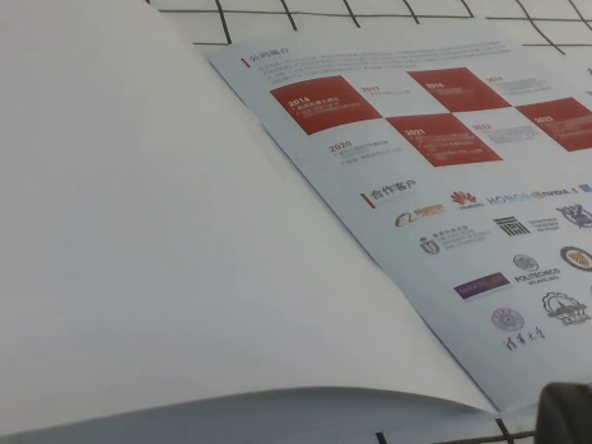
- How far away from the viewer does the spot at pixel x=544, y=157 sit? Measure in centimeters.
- ~41.5 centimeters.
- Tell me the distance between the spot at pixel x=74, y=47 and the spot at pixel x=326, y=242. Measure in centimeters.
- ~21.9 centimeters.
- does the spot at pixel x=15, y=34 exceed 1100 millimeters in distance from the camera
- No.
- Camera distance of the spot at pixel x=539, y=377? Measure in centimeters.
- ~28.5 centimeters.
